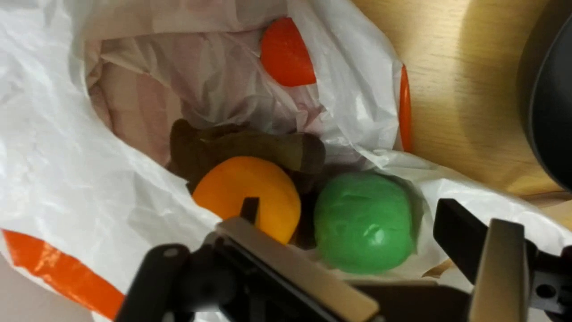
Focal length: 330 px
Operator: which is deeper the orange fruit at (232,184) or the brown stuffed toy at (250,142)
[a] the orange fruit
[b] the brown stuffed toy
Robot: b
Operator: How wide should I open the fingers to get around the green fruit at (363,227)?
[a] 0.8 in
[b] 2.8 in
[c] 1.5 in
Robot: b
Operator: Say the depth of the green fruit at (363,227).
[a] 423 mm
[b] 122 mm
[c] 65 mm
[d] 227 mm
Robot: d
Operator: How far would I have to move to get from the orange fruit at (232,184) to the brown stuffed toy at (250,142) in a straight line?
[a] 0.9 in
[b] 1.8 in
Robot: b
